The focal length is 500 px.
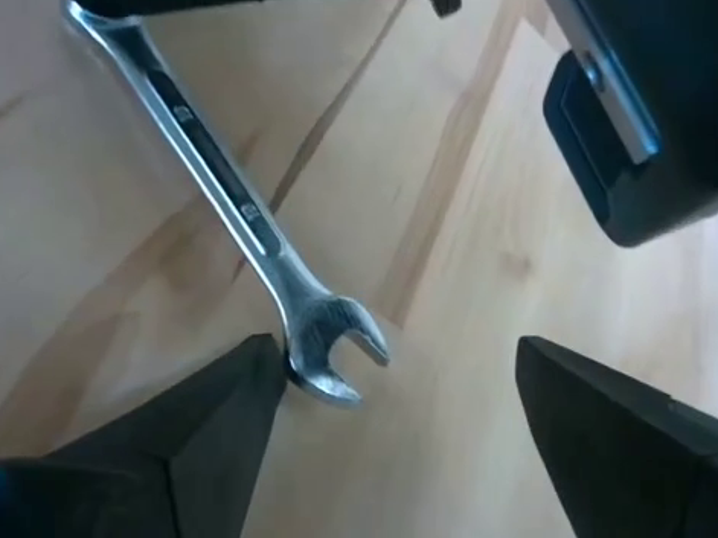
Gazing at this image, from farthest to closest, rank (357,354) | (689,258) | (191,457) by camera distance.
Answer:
(689,258) → (357,354) → (191,457)

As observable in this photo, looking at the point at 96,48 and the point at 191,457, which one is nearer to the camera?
the point at 191,457

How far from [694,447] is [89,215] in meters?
0.11

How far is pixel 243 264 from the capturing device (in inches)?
4.36

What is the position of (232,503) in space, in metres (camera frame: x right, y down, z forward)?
(-0.021, 0.039, 0.081)

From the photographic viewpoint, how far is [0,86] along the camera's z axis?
9.6cm

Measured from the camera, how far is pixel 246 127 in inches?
4.65

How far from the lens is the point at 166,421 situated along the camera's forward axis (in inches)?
2.63

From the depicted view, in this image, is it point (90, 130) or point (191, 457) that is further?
point (90, 130)

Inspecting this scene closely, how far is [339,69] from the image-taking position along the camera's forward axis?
0.452 feet

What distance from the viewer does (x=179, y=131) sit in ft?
0.35

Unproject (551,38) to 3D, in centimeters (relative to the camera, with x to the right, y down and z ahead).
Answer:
(7.6, -9.1, 19.6)

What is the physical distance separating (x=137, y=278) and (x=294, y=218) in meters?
0.04

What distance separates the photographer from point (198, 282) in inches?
4.14

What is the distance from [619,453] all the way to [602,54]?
5.5cm

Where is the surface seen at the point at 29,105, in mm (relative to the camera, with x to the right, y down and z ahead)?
(-67, -33, 98)

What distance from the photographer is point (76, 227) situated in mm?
96

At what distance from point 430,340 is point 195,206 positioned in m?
0.07

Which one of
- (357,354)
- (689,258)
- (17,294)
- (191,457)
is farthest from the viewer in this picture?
(689,258)

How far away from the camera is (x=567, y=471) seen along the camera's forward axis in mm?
86

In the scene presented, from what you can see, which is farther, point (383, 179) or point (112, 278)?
point (383, 179)

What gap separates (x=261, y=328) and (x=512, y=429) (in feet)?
0.25
